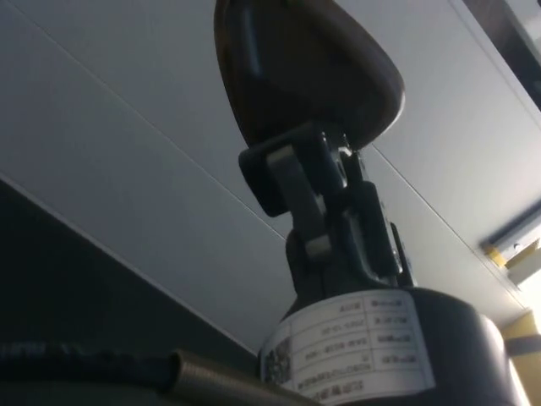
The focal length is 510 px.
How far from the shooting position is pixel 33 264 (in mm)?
1373

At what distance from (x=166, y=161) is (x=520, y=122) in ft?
3.354

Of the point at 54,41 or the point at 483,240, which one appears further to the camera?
the point at 483,240

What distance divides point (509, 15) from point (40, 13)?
189.3 centimetres

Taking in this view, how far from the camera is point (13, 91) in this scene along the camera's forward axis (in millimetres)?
1317

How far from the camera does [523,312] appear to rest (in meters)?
1.863

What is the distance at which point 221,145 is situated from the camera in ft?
4.634

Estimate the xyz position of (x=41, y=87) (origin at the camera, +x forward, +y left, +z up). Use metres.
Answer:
(1.317, 0.585, 0.316)

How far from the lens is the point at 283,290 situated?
1.655 metres

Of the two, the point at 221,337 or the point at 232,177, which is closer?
the point at 232,177

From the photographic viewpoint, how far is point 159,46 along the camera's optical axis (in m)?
1.282

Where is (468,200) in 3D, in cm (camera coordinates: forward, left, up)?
(161.7, -61.4, 3.5)

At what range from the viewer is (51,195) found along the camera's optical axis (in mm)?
1459

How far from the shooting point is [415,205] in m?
1.616

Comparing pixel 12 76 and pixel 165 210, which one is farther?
pixel 165 210

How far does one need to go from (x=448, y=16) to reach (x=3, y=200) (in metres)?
1.289

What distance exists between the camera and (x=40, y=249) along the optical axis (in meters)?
1.419

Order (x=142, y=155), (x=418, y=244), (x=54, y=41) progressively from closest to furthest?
(x=54, y=41), (x=142, y=155), (x=418, y=244)

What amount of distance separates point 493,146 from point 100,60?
1.123 m

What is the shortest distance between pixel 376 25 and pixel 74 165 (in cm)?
88.5

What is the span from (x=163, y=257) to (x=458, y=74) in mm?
997

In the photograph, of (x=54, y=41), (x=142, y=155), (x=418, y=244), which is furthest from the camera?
(x=418, y=244)

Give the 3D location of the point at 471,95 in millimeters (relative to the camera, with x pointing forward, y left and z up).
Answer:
(1450, -557, 327)
